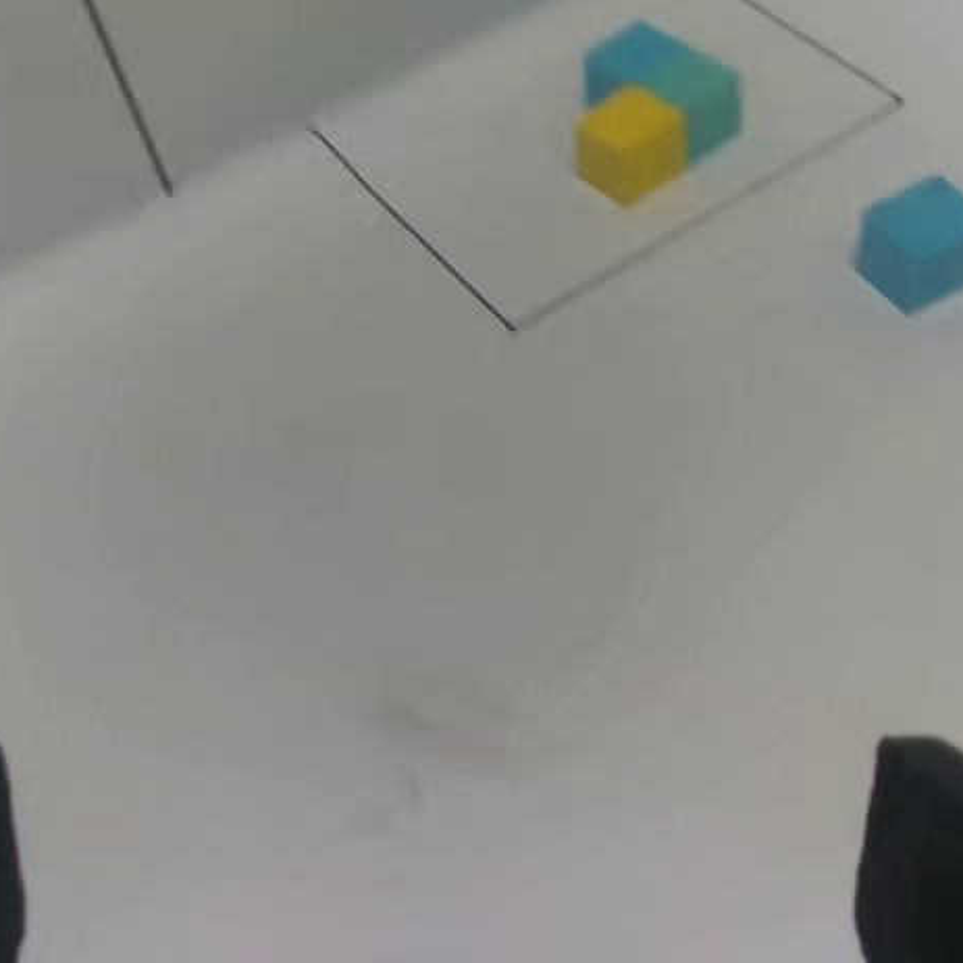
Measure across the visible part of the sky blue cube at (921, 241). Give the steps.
Actual size ≈ 5.3 cm
Opposite edges: (897, 192), (949, 294)
Apparent size = √((949 - 897)² + (294 - 192)²) = 114 px
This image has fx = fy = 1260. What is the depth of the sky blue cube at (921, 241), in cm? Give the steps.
Distance from the camera = focal length × actual size / apparent size = 1260 × 5.3 / 114 = 58.6 cm
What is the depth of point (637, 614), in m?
0.526
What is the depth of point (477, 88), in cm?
77.5
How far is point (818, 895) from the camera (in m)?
0.440
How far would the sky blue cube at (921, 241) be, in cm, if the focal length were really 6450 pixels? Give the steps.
Distance from the camera = focal length × actual size / apparent size = 6450 × 5.3 / 114 = 299.9 cm
